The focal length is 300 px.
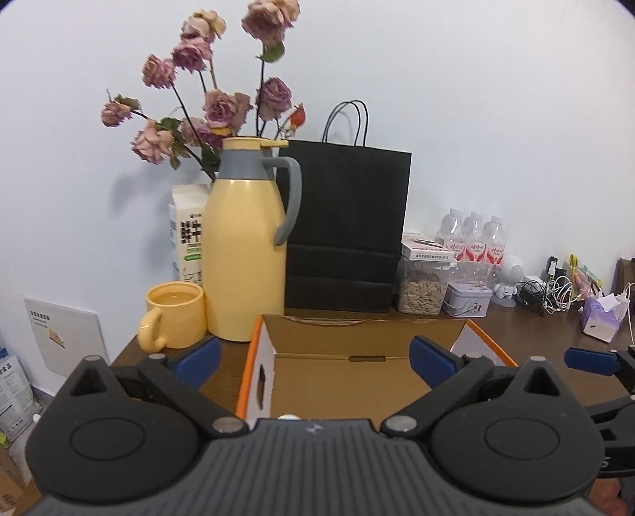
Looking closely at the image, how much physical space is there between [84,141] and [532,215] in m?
1.263

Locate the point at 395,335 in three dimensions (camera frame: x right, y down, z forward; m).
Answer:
(0.120, 0.106, 0.426)

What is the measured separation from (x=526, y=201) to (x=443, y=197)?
280 mm

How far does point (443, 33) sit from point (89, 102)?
948mm

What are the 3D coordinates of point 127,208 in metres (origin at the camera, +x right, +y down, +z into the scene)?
(-0.478, -0.145, 0.637)

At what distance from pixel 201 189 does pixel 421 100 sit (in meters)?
0.523

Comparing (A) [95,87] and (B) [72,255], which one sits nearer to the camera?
(A) [95,87]

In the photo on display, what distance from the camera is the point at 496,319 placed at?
23.39 inches

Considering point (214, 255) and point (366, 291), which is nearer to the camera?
point (214, 255)

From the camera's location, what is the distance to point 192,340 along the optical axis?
421mm

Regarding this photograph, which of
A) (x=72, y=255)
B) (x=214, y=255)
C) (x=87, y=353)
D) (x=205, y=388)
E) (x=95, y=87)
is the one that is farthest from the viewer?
(x=87, y=353)

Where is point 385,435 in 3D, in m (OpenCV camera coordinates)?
(0.016, 0.038, 0.057)

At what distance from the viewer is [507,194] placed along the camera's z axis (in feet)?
2.143

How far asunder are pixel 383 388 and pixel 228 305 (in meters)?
0.257

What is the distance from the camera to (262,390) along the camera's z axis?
1.008 ft

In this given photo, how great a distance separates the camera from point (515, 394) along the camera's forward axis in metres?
0.064

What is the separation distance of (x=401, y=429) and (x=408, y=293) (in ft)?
1.823

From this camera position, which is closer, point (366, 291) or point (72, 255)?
point (366, 291)

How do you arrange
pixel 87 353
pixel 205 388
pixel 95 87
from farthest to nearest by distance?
pixel 87 353 > pixel 95 87 > pixel 205 388

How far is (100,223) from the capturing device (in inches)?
25.32

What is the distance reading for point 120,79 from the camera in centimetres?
53.0

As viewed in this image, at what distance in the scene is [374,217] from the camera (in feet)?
1.807

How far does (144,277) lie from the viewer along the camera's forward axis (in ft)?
2.273
